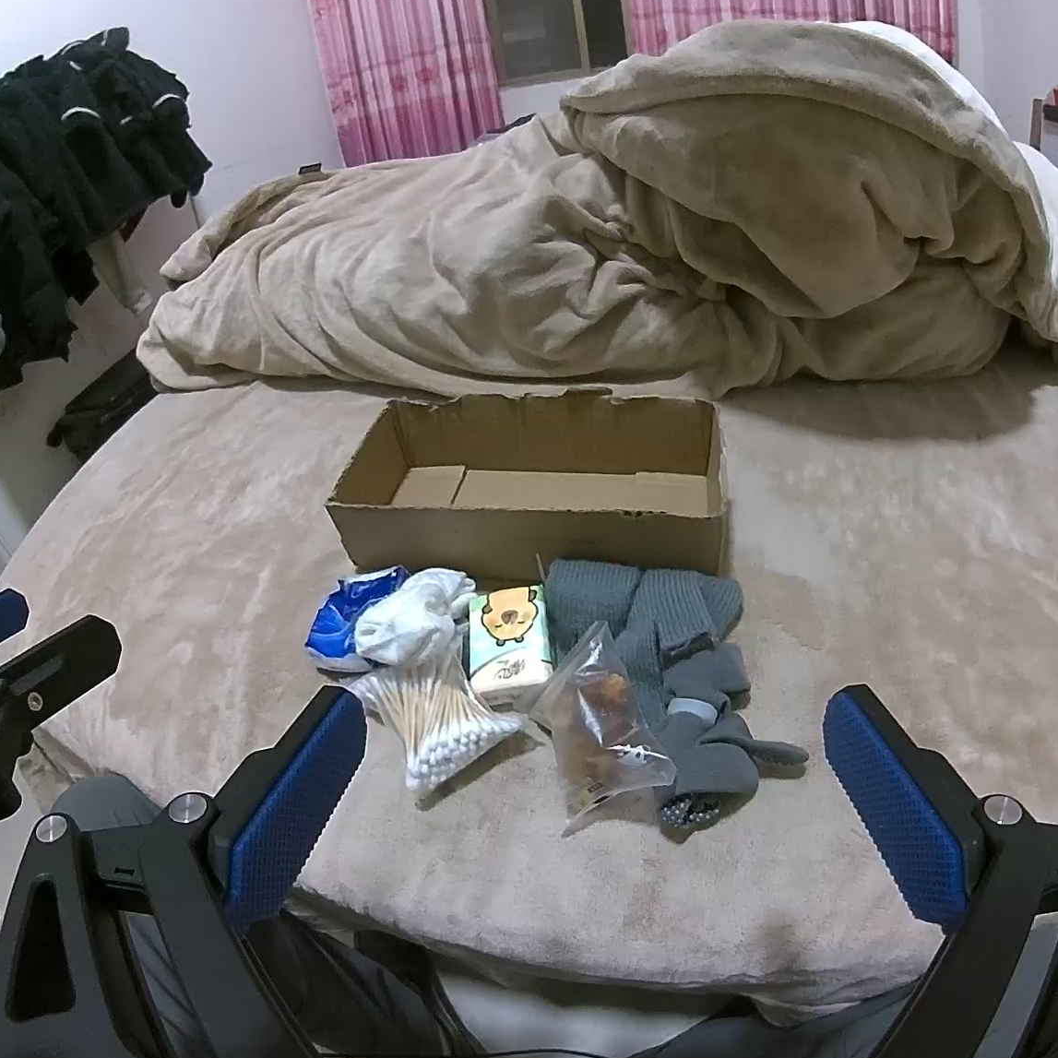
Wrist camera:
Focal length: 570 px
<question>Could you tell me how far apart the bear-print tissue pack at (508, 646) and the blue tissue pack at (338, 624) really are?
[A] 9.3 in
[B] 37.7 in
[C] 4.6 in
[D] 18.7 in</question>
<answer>C</answer>
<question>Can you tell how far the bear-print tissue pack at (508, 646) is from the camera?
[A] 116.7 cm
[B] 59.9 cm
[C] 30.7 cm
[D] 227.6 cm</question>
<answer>C</answer>
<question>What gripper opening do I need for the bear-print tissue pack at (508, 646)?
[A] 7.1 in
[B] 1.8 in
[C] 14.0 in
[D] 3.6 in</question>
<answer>B</answer>
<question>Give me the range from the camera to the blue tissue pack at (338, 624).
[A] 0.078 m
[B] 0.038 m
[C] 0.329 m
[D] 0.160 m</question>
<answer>C</answer>
